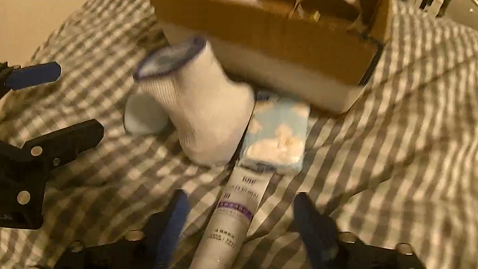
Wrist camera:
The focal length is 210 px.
If depth keying removed only the more distant of the pale blue tissue pack and the white bottle at (225, 234), would the white bottle at (225, 234) disappear from the picture?
[1] no
[2] yes
Answer: 1
For a grab at the centre of this view, which way would the grab be too far relative to the cardboard box at (319, 62), left or right?
[1] right
[2] left
Answer: 2
If pixel rows were numbered from the bottom of the photo upward, which of the pale blue tissue pack or the white bottle at (225, 234) would sit on a lower-numbered row?
[1] the pale blue tissue pack
[2] the white bottle
Answer: 2
If the robot kept only the left half of the image, would the part of the cardboard box at (319, 62) still be visible?
[1] no
[2] yes
Answer: 1
